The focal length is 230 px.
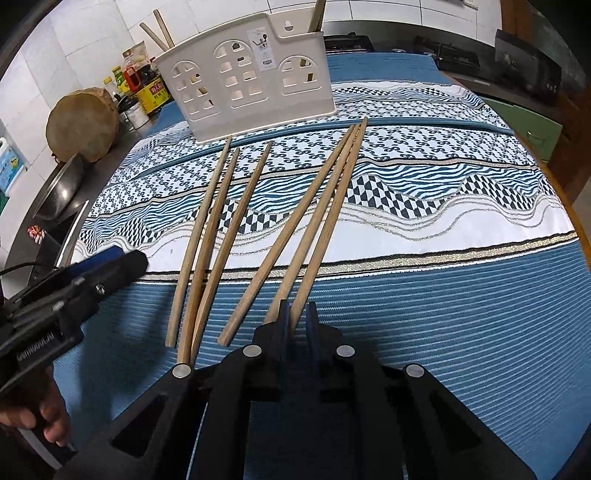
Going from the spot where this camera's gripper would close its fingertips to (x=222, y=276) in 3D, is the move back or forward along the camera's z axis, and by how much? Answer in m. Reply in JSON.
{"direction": "forward", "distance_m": 0.028}

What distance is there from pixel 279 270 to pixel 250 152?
14.9cm

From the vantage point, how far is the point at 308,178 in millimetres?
188

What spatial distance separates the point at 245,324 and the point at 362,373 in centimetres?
8.8

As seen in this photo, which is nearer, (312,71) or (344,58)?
(312,71)

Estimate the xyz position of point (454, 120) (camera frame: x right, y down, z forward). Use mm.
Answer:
(195, -160, 191)

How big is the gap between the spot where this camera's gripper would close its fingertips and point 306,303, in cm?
0.9

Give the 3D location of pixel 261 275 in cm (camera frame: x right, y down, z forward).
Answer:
(-2.1, 1.6, 14.6)

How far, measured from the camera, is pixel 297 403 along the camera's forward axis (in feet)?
0.35

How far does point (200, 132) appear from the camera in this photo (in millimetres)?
252

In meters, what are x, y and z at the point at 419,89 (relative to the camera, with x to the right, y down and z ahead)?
(0.196, -0.256, 0.250)

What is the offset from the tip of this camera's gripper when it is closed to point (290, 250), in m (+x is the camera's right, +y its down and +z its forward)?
(-0.004, -0.037, 0.026)

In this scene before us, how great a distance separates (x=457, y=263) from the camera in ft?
0.41

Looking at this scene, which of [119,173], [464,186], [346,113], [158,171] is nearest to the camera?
[464,186]

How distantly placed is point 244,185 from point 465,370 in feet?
0.74

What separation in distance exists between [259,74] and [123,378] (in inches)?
12.58

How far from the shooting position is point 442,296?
0.12 m

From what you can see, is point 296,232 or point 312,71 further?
point 312,71

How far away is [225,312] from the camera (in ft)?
0.47

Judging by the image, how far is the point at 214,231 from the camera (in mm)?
178

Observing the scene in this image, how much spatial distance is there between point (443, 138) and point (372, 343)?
216 millimetres

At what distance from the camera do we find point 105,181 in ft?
1.24

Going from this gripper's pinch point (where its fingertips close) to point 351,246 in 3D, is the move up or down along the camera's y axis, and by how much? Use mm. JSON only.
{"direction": "up", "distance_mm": 40}

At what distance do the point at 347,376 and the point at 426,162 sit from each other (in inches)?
7.54

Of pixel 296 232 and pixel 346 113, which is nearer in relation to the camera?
pixel 296 232

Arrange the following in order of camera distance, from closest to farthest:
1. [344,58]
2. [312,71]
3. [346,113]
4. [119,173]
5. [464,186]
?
[464,186]
[312,71]
[346,113]
[119,173]
[344,58]

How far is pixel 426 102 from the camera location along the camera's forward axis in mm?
222
